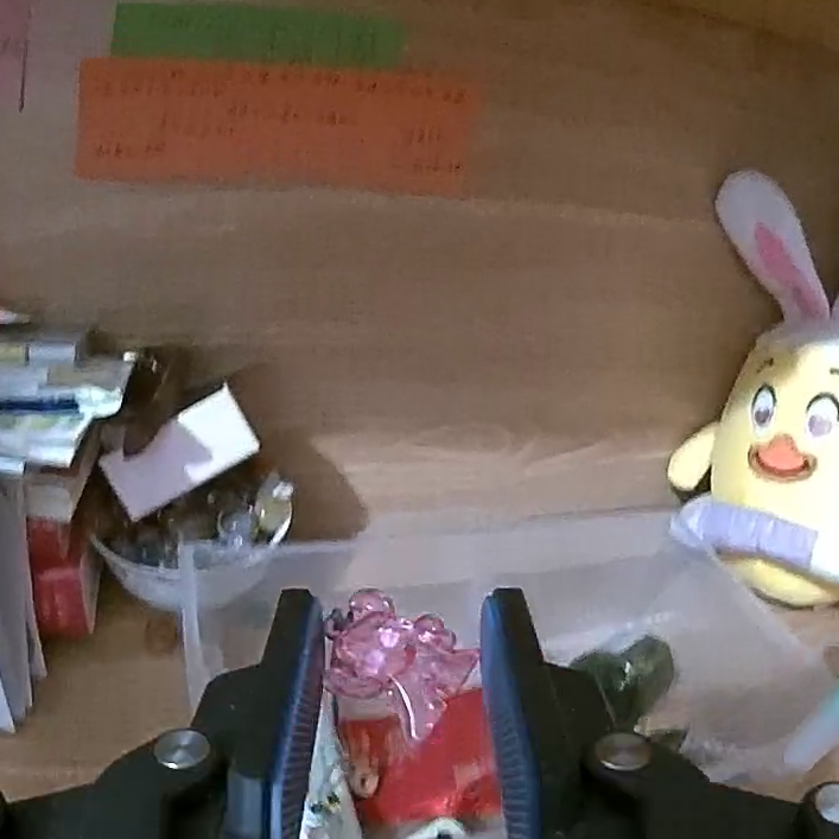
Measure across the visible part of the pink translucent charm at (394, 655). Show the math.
True span ≈ 1.8 cm
Opposite edges: (369, 699), (418, 617)
Apparent span = √((418 - 369)² + (699 - 617)²) = 96 px
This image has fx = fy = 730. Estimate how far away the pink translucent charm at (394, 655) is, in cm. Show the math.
Depth = focal length · true span / apparent span = 730 · 1.8 / 96 = 13.7 cm
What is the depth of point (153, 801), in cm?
6.7
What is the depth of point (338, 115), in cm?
35.1
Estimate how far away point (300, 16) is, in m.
0.322
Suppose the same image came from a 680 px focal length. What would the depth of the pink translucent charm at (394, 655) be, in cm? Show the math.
Depth = focal length · true span / apparent span = 680 · 1.8 / 96 = 12.8 cm
